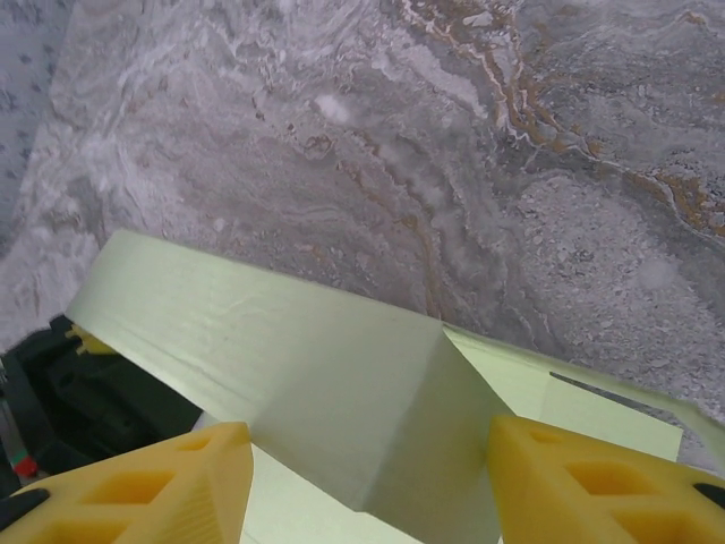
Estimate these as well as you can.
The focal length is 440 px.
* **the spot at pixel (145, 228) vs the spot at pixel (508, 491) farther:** The spot at pixel (145, 228).
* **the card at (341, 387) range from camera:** 3.6 inches.
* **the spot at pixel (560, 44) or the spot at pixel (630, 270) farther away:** The spot at pixel (560, 44).
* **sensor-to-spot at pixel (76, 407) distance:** 6.4 inches.
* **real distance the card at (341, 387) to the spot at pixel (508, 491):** 1.5 inches.
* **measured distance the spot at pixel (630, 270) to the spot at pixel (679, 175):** 1.7 inches.
